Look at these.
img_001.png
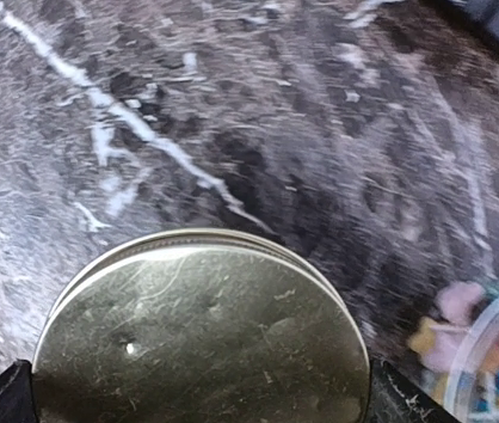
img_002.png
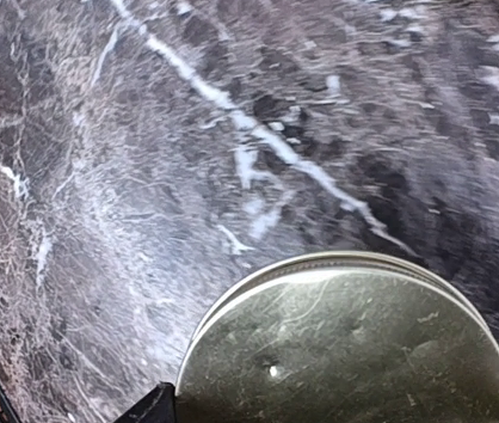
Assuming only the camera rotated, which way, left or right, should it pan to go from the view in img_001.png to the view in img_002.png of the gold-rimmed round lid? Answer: left
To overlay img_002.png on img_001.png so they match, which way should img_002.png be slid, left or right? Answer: left
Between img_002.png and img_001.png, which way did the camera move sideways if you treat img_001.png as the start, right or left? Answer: left
